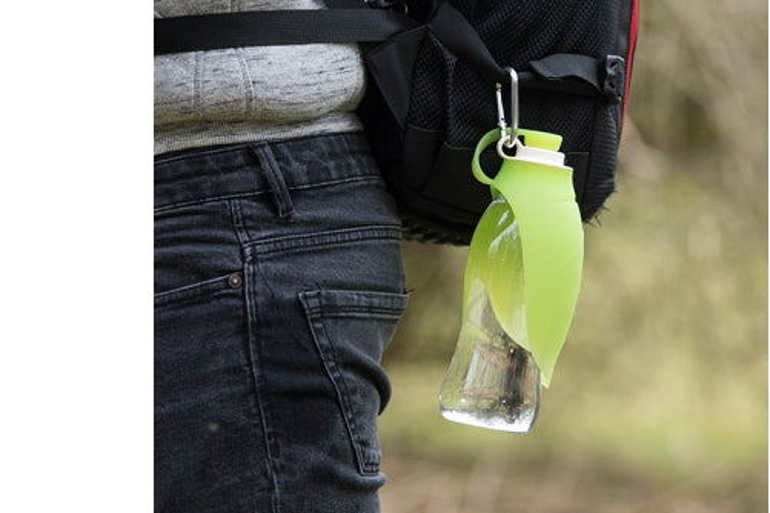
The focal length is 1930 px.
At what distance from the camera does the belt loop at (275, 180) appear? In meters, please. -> ~1.371 meters
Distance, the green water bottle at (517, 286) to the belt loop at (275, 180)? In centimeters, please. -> ~21.0 centimeters
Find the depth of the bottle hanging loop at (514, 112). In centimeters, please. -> ~144.1 centimeters
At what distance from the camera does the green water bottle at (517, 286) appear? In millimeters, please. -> ~1457 millimeters
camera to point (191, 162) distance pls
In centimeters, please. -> ~138.2 centimeters
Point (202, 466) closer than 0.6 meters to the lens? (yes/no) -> no
